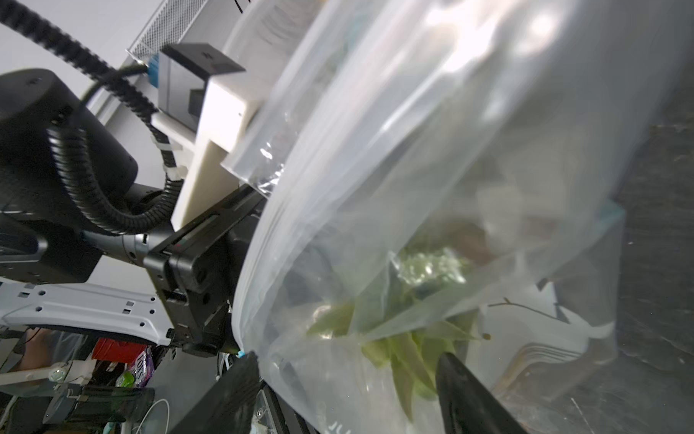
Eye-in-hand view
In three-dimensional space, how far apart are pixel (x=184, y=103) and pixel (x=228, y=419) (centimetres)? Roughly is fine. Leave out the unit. 12
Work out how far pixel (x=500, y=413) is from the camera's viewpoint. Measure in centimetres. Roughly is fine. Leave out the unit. 6
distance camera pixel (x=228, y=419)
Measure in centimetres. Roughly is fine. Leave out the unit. 7
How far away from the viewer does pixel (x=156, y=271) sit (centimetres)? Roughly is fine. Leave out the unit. 13
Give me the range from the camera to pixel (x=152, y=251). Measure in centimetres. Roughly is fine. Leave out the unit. 13
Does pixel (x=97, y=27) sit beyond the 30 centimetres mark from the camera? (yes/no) Yes.
